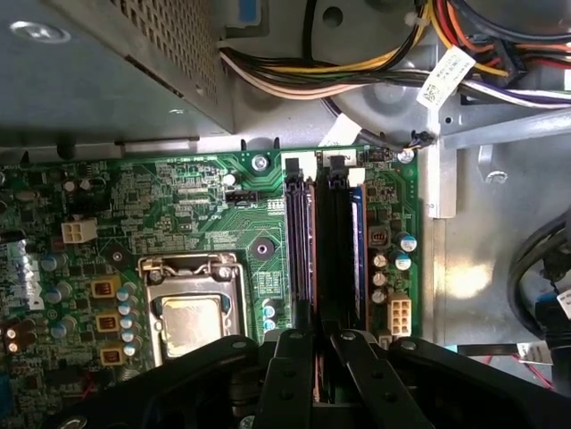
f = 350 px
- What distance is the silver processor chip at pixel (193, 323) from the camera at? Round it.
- about 18 cm
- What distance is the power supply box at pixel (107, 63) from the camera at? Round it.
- about 6 cm
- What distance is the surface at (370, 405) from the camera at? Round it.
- about 8 cm
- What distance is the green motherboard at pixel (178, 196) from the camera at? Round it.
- about 18 cm
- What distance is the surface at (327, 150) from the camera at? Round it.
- about 17 cm
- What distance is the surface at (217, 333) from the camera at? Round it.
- about 18 cm
